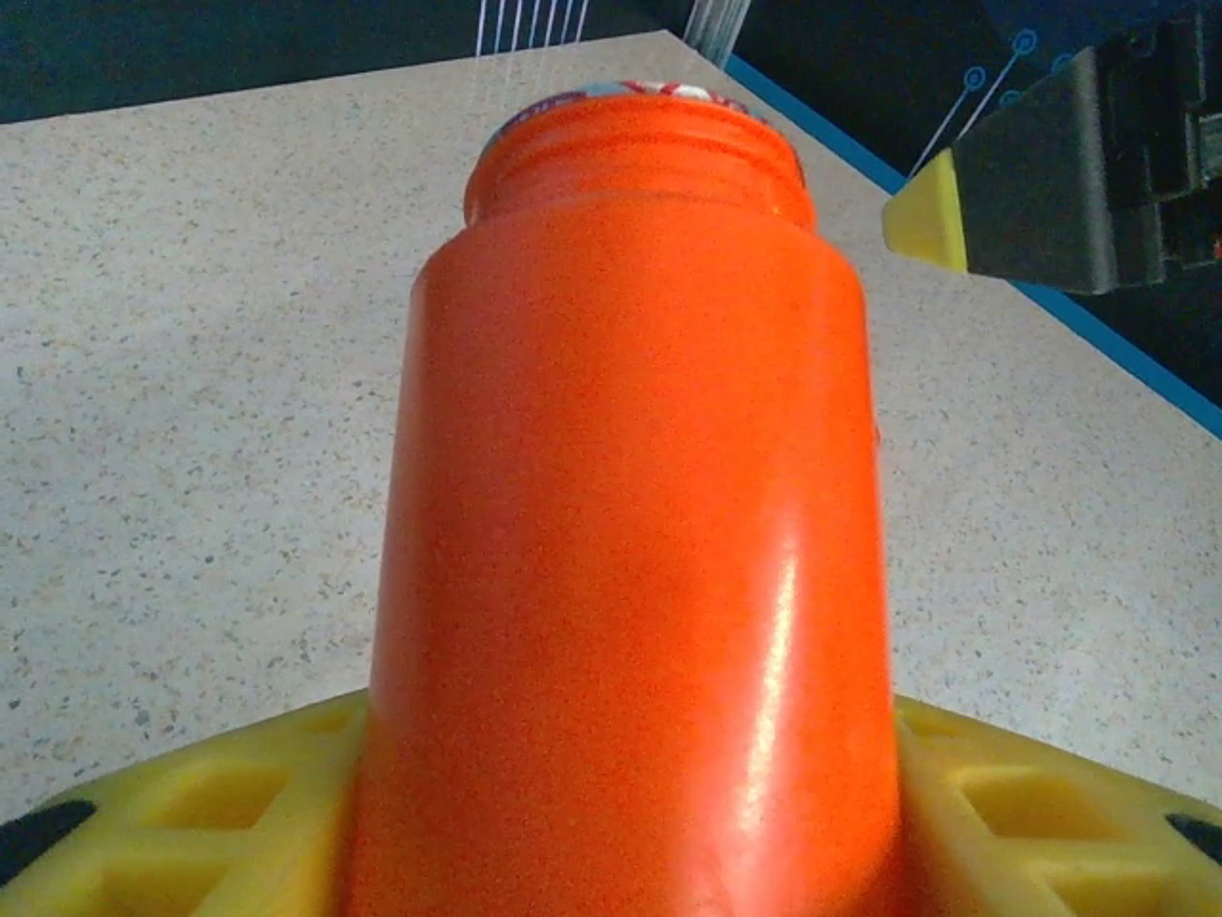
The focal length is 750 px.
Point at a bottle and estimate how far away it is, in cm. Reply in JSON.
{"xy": [631, 497], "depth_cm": 6.0}
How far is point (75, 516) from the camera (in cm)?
28.8
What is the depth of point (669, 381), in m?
0.062
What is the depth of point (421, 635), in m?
0.062
